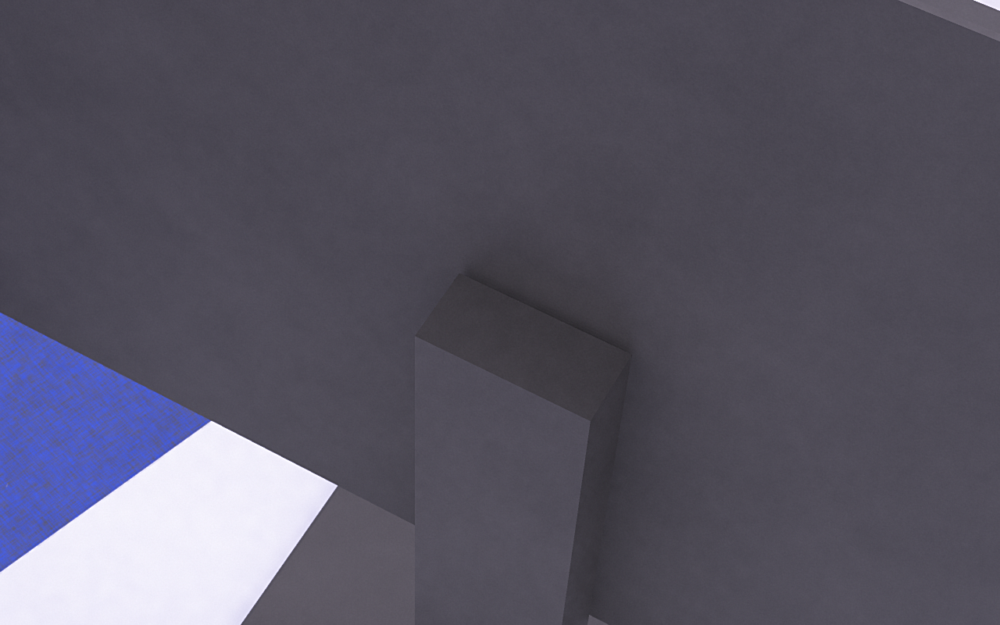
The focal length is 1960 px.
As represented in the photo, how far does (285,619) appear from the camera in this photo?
2.589ft

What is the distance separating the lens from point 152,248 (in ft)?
2.110

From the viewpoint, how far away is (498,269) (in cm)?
54.8

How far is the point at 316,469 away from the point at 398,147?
0.678 feet

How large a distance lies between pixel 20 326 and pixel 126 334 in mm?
1151

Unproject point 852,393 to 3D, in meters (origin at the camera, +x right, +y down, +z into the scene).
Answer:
(0.091, 0.021, 0.507)

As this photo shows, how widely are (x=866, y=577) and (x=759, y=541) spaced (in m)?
0.034

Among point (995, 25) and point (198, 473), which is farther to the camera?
point (198, 473)

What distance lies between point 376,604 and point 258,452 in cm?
9.3

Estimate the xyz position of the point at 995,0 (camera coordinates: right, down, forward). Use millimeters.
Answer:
(256, -161, 1014)

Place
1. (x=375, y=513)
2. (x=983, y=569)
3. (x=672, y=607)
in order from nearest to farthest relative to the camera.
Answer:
(x=983, y=569)
(x=672, y=607)
(x=375, y=513)

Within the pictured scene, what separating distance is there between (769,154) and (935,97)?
0.051 m

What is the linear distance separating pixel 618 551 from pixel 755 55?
0.798ft

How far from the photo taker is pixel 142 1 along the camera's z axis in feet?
1.770

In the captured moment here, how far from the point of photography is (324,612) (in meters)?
0.792

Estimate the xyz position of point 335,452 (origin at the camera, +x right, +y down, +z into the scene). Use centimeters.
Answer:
(-5.8, 4.9, 68.7)

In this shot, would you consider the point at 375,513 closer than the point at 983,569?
No

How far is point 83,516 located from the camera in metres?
0.824

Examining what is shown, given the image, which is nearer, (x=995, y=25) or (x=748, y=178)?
(x=995, y=25)

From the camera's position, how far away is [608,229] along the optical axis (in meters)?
0.508

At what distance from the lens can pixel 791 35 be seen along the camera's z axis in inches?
16.65

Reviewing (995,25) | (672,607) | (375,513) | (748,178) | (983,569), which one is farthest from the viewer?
(375,513)

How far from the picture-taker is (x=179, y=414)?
1.763m
